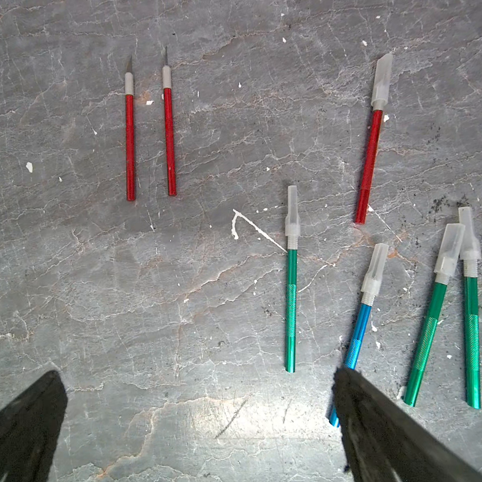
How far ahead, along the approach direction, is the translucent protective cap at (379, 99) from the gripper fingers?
19.6cm.
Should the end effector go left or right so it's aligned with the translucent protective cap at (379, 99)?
Right.
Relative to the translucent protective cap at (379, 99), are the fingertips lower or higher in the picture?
Lower.
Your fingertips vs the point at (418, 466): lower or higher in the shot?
Higher.
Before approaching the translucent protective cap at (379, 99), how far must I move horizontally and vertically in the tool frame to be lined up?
Right by 15.3cm; up by 7.8cm.
